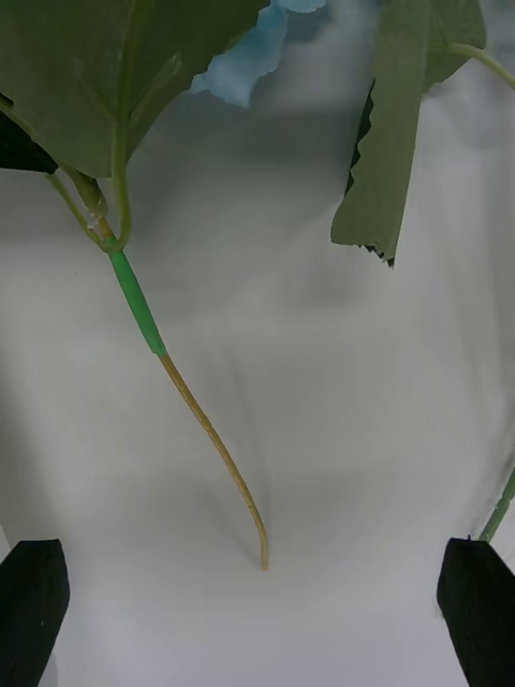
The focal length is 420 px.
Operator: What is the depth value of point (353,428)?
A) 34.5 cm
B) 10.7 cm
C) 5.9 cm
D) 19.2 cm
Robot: D
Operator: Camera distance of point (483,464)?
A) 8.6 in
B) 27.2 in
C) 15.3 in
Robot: A
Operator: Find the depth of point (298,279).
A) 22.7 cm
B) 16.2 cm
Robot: B
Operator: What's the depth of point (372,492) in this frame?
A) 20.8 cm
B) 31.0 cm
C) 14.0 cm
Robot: A
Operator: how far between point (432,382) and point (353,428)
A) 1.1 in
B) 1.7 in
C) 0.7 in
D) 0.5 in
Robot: B
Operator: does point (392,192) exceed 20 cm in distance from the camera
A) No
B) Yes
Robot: A
